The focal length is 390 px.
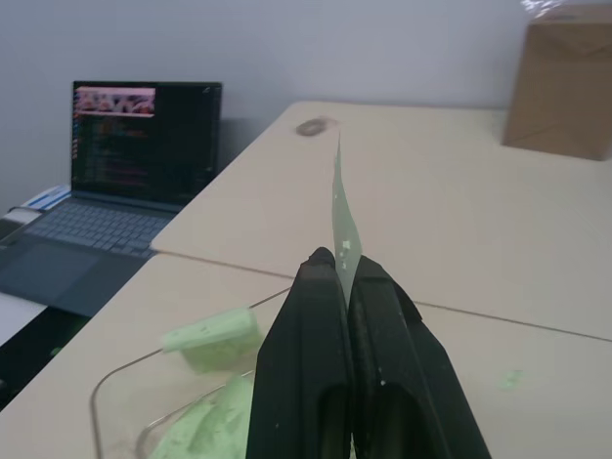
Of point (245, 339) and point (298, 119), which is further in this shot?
point (298, 119)

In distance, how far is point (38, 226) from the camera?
65.3cm

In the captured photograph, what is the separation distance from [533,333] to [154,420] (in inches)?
10.39

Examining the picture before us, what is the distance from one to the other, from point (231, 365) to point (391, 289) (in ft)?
0.719

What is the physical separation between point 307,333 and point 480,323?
10.30 inches

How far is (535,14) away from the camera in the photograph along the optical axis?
523mm

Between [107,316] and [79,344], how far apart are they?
0.099ft

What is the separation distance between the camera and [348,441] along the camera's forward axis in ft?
0.197

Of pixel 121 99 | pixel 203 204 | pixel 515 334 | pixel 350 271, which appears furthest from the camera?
pixel 121 99

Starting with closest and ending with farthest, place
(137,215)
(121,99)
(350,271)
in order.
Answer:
(350,271) < (137,215) < (121,99)

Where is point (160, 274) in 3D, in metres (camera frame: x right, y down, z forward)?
(-0.138, 0.044, 0.366)

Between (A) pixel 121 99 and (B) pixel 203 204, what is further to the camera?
(A) pixel 121 99

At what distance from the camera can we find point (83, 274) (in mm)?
520

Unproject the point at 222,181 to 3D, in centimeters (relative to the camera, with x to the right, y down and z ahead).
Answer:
(-11.0, -6.4, 51.0)

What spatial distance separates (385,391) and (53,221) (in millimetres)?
755

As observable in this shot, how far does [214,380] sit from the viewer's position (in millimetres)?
258

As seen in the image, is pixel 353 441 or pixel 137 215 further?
pixel 137 215

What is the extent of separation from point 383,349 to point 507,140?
55.8 cm

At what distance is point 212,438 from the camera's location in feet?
0.695

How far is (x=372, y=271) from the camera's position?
7.9 cm

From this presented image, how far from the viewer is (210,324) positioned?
26.0 centimetres

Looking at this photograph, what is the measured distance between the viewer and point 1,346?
375 millimetres

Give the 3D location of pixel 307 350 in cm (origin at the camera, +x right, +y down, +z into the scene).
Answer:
(0.0, 1.9, 6.1)
